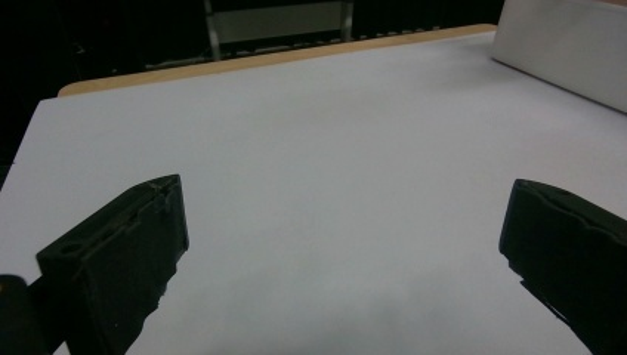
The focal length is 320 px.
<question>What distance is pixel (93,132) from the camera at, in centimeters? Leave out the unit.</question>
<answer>30.9</answer>
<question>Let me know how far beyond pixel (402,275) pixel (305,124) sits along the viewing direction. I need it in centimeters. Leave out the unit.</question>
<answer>13.0</answer>
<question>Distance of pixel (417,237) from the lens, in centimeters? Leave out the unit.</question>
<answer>21.5</answer>
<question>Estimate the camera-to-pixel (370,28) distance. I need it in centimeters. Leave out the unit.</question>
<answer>224.3</answer>
